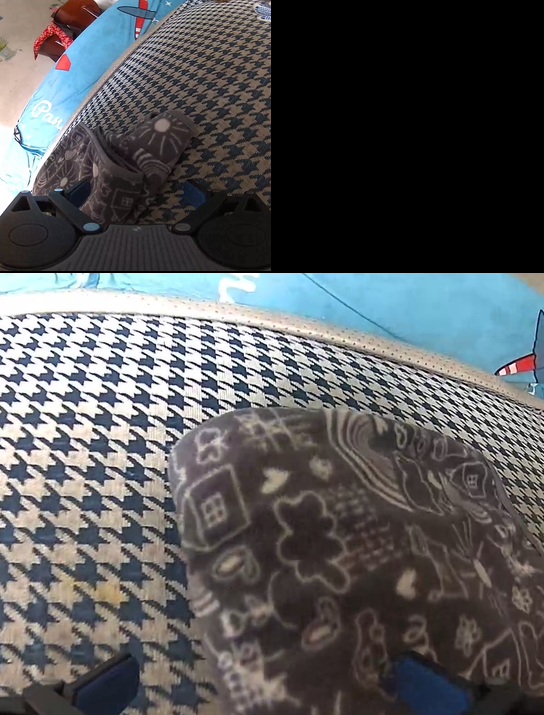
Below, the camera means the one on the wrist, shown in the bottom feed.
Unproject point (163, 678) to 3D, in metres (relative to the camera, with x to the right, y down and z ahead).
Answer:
(-0.048, 0.078, 0.159)

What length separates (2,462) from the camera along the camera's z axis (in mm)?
195

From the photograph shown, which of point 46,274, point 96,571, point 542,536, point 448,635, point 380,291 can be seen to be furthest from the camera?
point 380,291

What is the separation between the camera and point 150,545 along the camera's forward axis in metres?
0.197

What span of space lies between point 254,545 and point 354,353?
32.5 cm

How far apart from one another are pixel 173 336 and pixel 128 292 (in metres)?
0.079

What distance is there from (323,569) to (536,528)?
31.8 centimetres

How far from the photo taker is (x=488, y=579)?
167 mm

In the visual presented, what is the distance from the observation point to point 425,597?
13.3 centimetres

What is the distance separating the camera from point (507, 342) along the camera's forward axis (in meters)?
0.489

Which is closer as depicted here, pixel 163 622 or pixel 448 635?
pixel 448 635

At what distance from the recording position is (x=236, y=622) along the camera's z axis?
124mm

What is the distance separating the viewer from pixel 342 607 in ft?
0.411

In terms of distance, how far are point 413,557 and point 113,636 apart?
12.9cm

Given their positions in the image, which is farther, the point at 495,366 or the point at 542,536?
the point at 495,366

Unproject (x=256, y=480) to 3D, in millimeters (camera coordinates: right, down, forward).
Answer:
(-5, -5, 140)

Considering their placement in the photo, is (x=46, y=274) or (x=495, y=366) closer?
(x=46, y=274)

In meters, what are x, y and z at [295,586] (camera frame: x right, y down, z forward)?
(0.007, 0.029, 0.126)

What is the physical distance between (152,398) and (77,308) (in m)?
0.138

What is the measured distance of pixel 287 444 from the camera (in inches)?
5.82

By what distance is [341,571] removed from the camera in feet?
0.425

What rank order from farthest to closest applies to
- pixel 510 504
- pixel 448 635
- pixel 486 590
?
pixel 510 504 > pixel 486 590 > pixel 448 635

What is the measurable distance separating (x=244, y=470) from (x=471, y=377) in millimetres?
451
